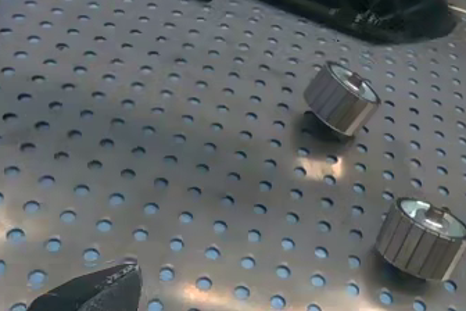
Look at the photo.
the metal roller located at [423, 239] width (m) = 0.04
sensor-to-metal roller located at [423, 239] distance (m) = 0.24
